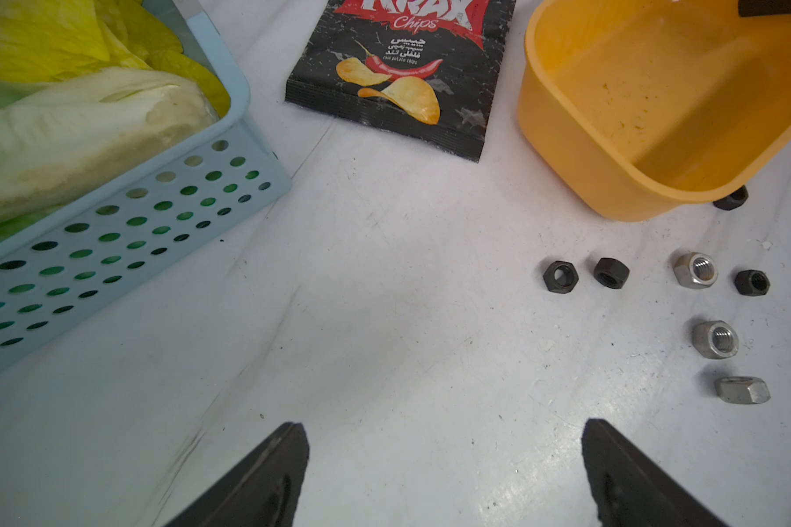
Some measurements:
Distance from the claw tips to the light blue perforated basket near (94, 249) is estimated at 0.20m.
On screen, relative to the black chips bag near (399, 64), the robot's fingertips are lower.
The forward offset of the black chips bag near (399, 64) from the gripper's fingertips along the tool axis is 0.22m.
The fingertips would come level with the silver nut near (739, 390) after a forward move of 0.08m.
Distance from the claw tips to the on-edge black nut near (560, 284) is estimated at 0.16m.
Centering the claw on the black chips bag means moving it 0.03m left and 0.11m up.
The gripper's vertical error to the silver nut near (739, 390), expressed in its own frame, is 0.07m down.
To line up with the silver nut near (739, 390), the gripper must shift right.
